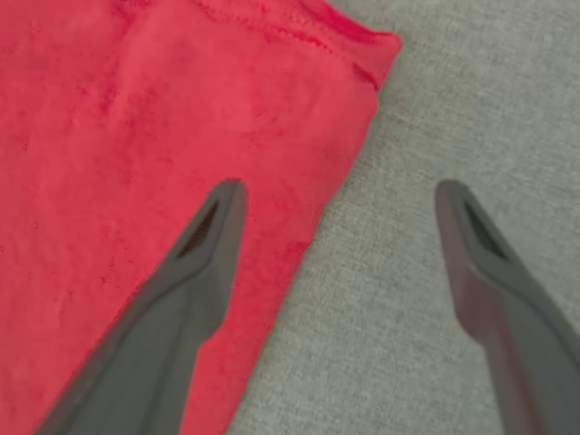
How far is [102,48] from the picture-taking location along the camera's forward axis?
0.160 meters

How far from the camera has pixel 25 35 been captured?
161mm

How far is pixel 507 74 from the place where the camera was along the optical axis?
151 millimetres

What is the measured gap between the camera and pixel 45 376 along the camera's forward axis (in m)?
0.171

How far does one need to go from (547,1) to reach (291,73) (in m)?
0.092

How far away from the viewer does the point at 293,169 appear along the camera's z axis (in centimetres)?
15.7

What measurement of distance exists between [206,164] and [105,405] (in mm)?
103

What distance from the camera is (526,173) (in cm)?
15.3

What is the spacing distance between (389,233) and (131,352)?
4.02 inches

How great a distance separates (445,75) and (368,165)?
0.040 m

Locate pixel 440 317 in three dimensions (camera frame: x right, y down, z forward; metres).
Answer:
(0.050, 0.033, 0.158)

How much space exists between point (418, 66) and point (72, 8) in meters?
0.117

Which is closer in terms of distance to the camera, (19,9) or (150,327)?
(150,327)

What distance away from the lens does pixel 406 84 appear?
153 mm

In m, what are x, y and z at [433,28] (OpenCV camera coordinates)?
(0.048, -0.064, 0.152)

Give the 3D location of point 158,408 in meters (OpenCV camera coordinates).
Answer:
(-0.017, 0.025, 0.069)

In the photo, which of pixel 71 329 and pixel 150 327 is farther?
pixel 71 329

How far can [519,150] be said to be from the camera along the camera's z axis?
0.152 meters

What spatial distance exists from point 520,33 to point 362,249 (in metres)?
0.090

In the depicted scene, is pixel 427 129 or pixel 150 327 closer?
pixel 150 327

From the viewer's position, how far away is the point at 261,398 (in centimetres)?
16.5
